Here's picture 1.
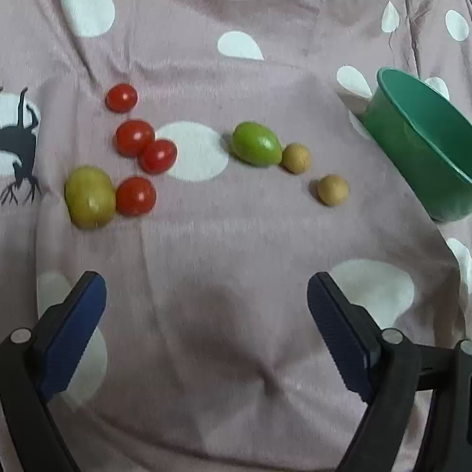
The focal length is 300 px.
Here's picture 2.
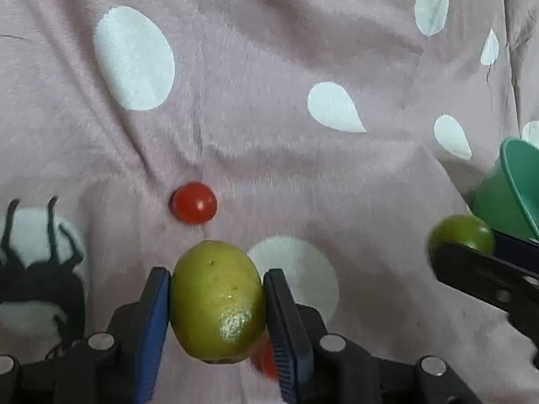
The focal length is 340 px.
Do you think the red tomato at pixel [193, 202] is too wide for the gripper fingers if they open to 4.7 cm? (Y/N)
N
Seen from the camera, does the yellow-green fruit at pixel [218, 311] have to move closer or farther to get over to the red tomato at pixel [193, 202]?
farther
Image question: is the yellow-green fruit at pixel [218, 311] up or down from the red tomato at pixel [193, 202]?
down
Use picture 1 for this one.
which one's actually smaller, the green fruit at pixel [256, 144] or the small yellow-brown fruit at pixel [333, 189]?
small yellow-brown fruit
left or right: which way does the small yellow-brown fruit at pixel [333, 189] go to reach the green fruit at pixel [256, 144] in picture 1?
left
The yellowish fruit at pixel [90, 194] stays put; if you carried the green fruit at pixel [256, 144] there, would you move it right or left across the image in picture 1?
left
